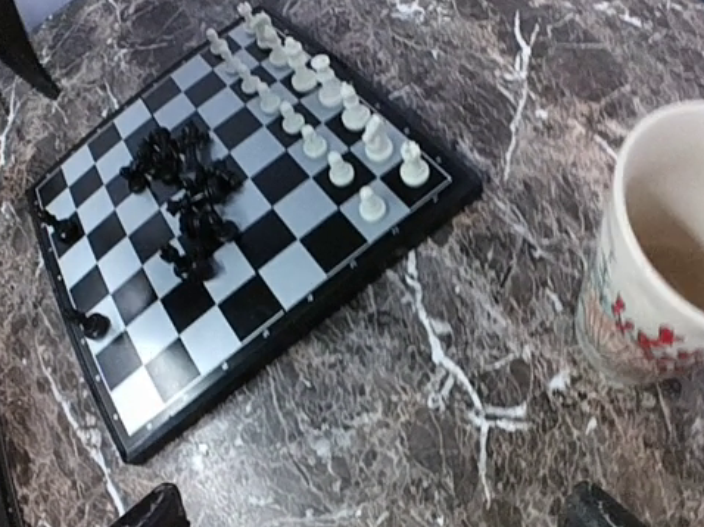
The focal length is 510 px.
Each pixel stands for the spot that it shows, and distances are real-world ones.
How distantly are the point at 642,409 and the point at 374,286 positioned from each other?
17.3 cm

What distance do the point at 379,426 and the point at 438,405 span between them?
35mm

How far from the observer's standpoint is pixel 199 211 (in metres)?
0.32

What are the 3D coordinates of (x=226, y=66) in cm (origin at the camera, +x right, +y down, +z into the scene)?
(-10.4, -16.1, 38.5)

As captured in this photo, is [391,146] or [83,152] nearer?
[391,146]

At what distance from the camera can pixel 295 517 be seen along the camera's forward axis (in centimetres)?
25.9

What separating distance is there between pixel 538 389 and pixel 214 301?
0.652 feet

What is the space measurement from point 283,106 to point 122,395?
217mm

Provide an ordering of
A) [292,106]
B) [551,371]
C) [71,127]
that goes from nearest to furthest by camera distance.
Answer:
[551,371]
[292,106]
[71,127]

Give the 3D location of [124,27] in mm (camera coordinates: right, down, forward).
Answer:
(-263, -269, 497)

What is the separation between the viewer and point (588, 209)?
0.29 metres

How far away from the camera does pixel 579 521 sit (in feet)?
0.28

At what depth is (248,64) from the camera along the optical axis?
0.39 metres

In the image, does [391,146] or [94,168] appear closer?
[391,146]

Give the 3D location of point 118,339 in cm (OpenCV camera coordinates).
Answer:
(-15.6, 5.1, 31.1)

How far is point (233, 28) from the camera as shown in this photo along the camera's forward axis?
415 mm

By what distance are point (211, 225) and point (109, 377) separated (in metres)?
0.12

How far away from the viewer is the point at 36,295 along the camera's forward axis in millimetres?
367

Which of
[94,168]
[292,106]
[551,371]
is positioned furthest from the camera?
[94,168]

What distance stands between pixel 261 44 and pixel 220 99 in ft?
0.20

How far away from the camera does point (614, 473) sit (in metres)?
0.23

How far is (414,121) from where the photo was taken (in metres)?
0.33

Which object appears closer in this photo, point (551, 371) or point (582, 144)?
point (551, 371)
